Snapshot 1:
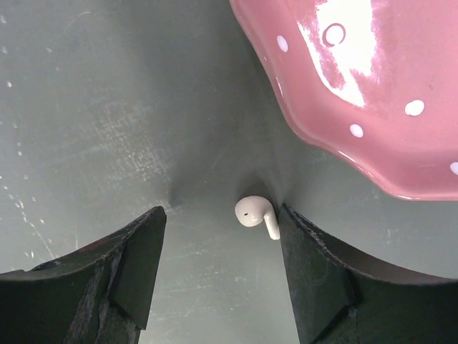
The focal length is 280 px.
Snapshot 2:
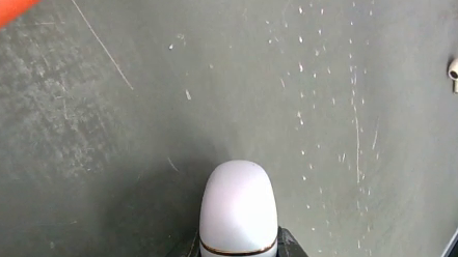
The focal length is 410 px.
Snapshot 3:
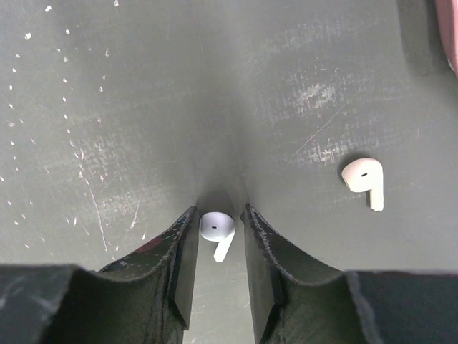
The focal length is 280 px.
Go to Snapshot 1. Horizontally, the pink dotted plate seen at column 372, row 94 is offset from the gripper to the right.
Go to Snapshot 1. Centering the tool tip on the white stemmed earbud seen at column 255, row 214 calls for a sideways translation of 1.7 cm right.
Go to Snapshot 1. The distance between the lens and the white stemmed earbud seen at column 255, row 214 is 14.2 cm.
